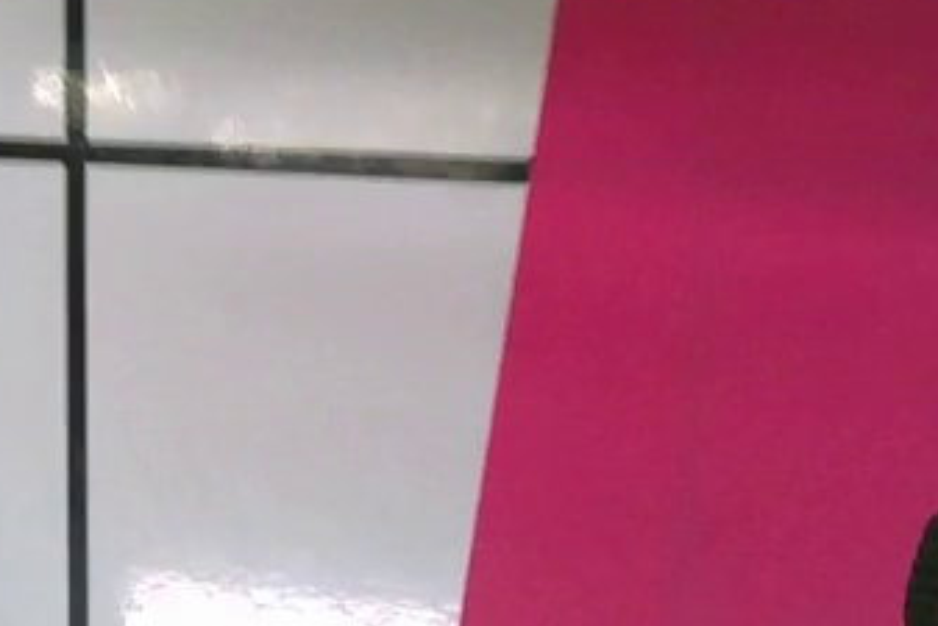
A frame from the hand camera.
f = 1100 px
[request] Measure the gap from the fingertips to the pink paper sheet near (889, 249). (Unit: mm) Tell me briefly.
[reply] Approximately 97 millimetres.
